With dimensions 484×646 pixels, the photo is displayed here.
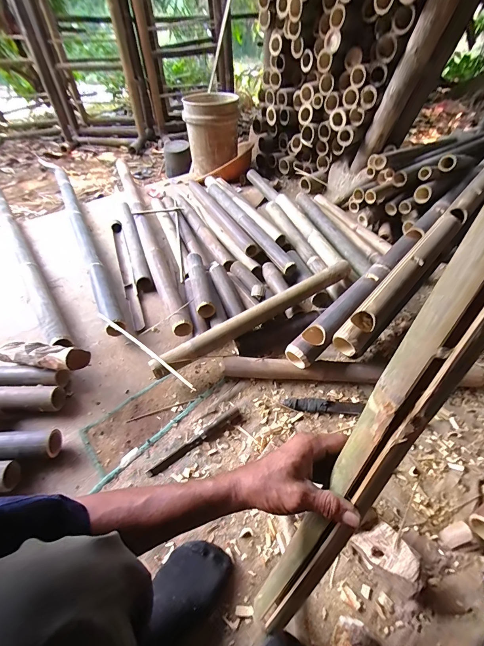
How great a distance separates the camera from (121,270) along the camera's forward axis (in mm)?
1164

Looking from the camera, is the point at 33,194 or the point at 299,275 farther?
the point at 33,194

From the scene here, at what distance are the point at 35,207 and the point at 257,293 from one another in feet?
5.89

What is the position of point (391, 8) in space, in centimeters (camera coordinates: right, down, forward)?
(49.2, -103.5, 101.2)

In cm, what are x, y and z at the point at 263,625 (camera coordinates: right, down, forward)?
(3.2, 44.9, 45.7)

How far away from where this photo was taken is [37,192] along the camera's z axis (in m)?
1.97

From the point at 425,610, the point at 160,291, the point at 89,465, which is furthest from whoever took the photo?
the point at 160,291

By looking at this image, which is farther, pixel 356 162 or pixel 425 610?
pixel 356 162

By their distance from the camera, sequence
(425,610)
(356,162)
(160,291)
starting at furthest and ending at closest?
(356,162), (160,291), (425,610)

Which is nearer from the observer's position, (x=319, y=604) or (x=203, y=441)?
(x=319, y=604)

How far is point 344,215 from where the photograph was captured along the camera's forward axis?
1.34m

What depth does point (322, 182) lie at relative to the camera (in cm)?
149.4

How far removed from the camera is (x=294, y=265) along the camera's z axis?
104.4 cm

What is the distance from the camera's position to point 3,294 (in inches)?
42.69

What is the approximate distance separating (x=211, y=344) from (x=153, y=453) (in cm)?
28.8

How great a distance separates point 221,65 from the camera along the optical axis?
7.532 feet

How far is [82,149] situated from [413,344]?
2862 mm

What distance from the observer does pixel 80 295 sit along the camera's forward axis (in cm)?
108.9

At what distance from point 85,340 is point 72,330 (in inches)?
3.25

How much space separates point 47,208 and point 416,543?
2.42 meters

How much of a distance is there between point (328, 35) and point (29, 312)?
147.4cm

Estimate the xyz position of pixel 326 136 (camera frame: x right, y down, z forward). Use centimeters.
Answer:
(37.9, -84.0, 138.6)

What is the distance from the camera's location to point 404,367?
0.27 meters
